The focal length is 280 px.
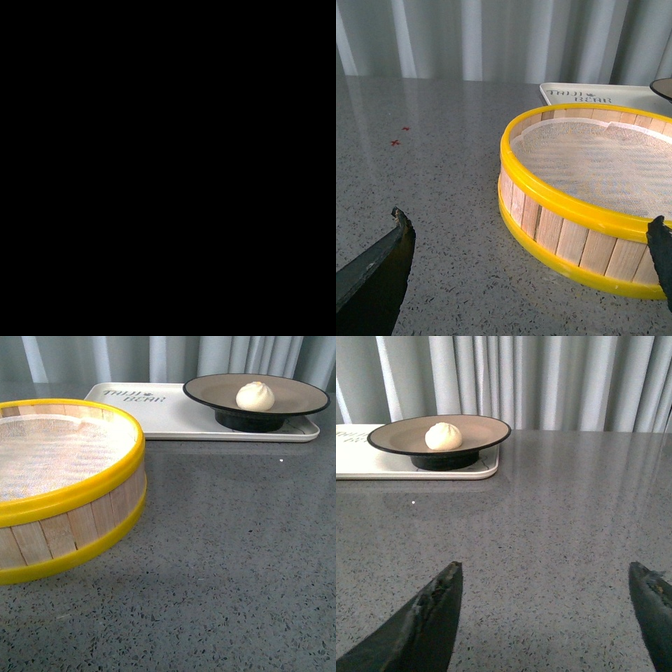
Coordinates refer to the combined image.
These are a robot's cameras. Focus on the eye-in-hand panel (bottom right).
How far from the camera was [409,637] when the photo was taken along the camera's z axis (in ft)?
0.21

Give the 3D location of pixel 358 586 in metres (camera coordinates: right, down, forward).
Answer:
(-0.123, 0.070, 0.239)

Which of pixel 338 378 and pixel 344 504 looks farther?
pixel 338 378

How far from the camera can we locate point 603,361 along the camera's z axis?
590 millimetres

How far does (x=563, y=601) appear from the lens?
0.721 ft

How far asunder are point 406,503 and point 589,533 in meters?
0.23

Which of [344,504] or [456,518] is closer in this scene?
[456,518]

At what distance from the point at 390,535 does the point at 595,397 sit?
54.6 cm

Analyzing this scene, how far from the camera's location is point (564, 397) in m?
0.65

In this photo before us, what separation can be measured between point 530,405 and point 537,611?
21.76 inches

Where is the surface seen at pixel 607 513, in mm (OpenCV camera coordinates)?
(128, 12, 338)

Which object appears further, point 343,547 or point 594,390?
point 594,390

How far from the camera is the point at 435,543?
11.42 inches

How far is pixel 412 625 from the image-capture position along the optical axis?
68 millimetres

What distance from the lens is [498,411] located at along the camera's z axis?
2.183 ft

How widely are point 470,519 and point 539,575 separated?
0.12m

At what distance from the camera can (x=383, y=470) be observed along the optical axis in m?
0.45
